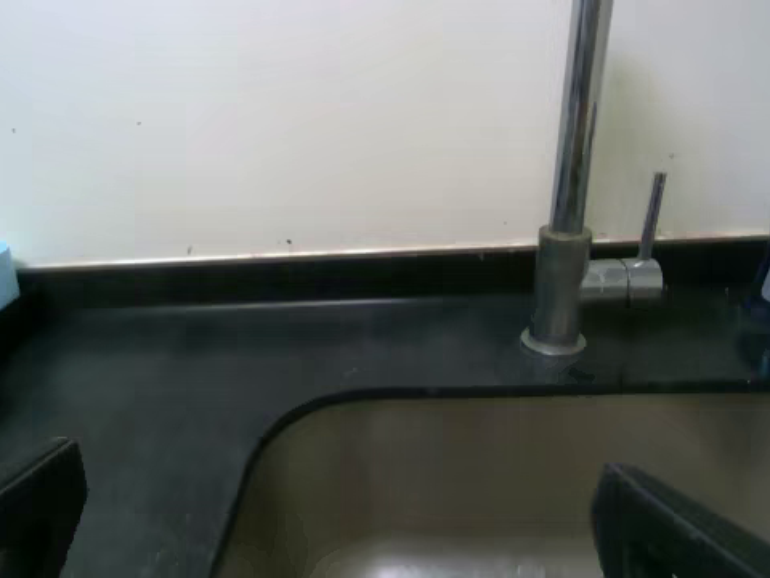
If I wanted my jaws lined up with the faucet at column 573, row 278, how far would I slide sideways?
(a) left: 17.2 centimetres
(b) right: 17.2 centimetres

(b)

Distance the end effector must still advance to draw even with the faucet at column 573, row 278?
(a) 28.7 centimetres
(b) 48.9 centimetres
(c) 16.9 centimetres

(a)

